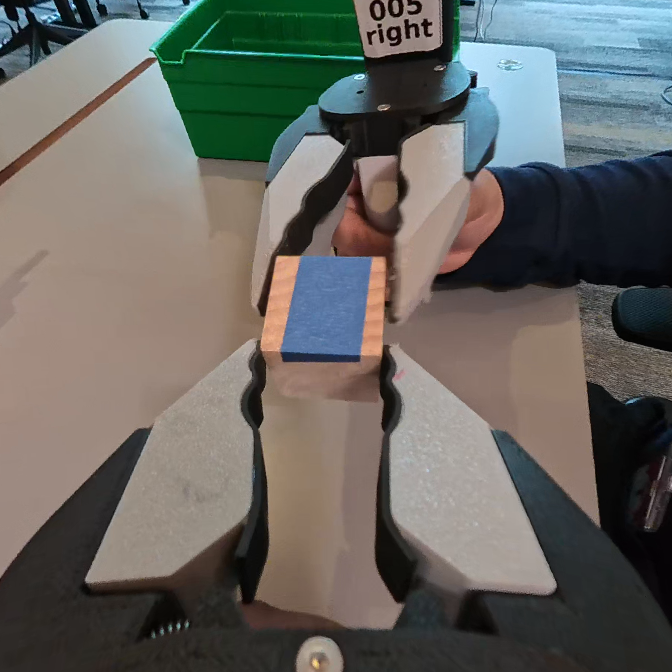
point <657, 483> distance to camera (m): 0.276
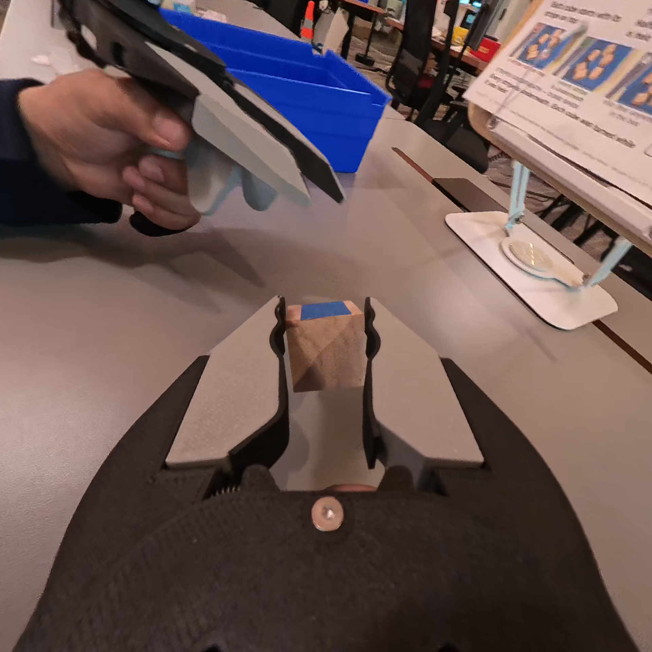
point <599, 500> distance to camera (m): 0.202
